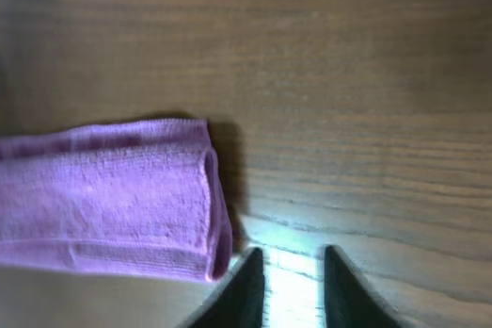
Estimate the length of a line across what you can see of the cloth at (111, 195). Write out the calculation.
Real size ~ 12.0 cm
Endpoints: (111, 124), (111, 272)
Apparent size = 272 - 124 = 148 px
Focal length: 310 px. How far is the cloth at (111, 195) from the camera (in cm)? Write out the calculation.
Distance from the camera = focal length * real size / apparent size = 310 * 12.0 / 148 = 25.1 cm
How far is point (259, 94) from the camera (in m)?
0.202
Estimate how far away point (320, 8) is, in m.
0.184
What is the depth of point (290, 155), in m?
0.200
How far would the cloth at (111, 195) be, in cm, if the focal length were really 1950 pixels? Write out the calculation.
Distance from the camera = focal length * real size / apparent size = 1950 * 12.0 / 148 = 158.1 cm
